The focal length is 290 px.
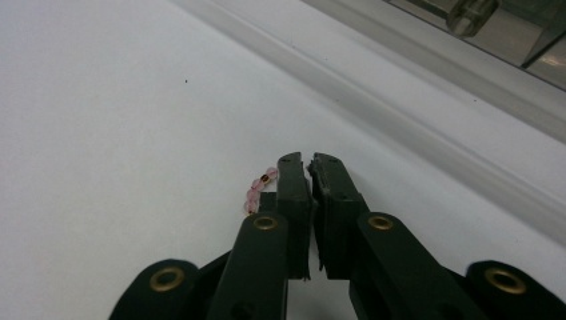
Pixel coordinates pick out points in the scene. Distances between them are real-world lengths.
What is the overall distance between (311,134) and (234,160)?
0.111 feet

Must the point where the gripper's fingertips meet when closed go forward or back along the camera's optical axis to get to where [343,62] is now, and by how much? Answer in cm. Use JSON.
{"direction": "forward", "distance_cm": 2.2}

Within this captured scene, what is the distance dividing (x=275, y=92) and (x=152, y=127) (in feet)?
0.181

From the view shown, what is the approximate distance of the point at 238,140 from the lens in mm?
121

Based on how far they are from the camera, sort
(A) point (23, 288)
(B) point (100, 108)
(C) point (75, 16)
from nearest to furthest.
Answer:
(A) point (23, 288) → (B) point (100, 108) → (C) point (75, 16)

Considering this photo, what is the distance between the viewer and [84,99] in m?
0.131

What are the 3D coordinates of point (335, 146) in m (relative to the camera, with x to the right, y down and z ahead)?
(0.022, -0.006, 0.120)

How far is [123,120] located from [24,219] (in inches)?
2.07

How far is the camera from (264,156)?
119 millimetres

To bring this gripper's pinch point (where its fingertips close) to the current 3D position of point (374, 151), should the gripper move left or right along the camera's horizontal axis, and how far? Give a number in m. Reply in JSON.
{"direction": "right", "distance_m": 0.029}

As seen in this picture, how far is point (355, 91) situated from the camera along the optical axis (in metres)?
0.128

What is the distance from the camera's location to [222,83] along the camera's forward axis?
132 mm

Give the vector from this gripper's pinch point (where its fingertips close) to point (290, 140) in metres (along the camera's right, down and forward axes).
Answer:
(-0.006, -0.014, 0.008)

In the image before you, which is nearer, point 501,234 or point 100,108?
point 501,234

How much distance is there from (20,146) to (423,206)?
168 mm

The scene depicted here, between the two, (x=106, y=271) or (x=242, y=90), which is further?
(x=242, y=90)

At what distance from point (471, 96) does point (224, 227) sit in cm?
11.8

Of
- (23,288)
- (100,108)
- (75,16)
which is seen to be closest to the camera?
(23,288)

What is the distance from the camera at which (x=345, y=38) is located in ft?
0.456

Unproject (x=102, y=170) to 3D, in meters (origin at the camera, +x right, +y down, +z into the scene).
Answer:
(-0.074, 0.004, 0.118)

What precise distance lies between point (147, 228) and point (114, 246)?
0.013 meters

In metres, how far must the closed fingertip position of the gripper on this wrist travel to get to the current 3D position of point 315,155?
0.009

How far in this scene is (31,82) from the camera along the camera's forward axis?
5.32 inches

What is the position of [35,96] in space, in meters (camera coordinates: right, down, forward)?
(-0.113, -0.029, 0.132)

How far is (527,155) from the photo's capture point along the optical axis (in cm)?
11.6

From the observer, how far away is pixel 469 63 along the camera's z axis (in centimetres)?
13.2
